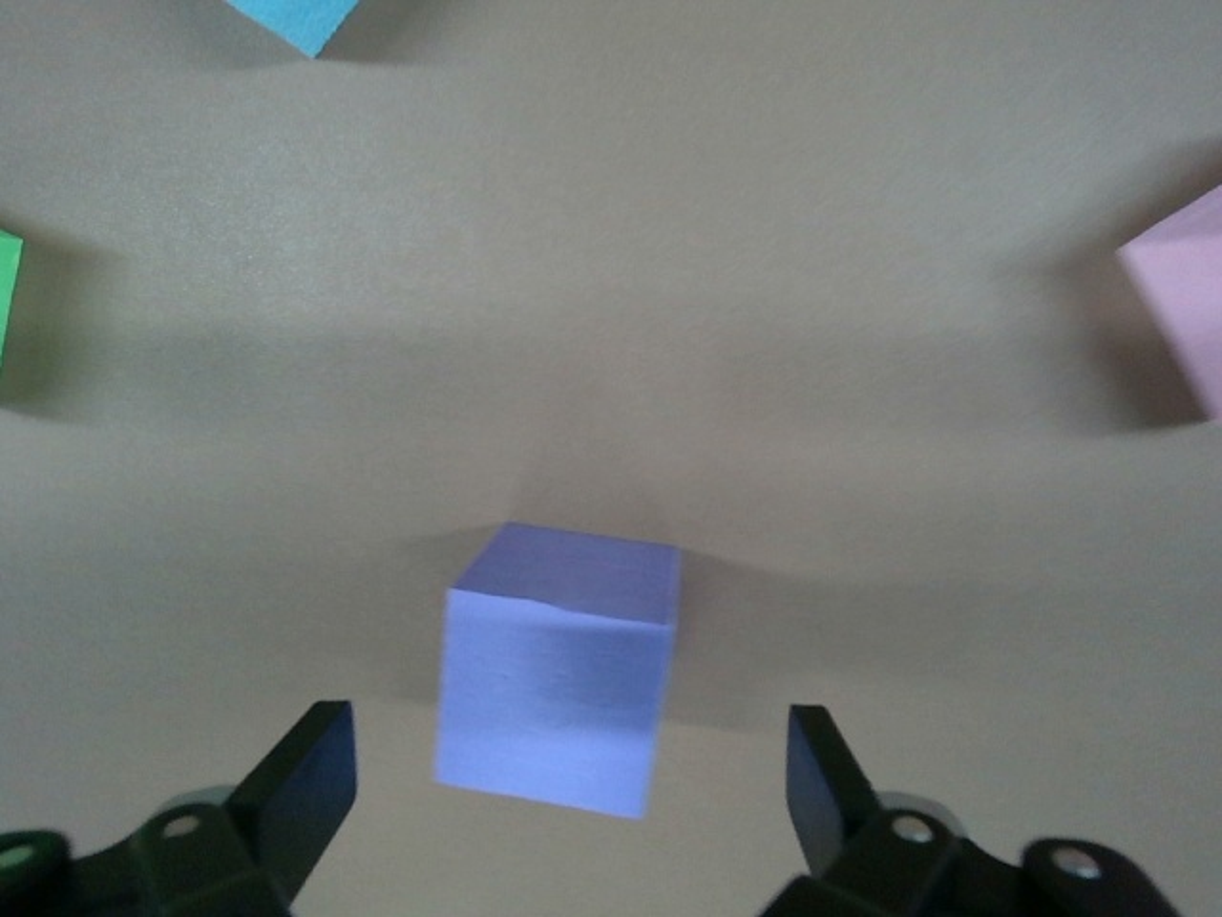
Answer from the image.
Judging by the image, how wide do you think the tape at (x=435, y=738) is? I can't see the tape here.
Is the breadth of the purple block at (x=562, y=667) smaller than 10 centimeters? yes
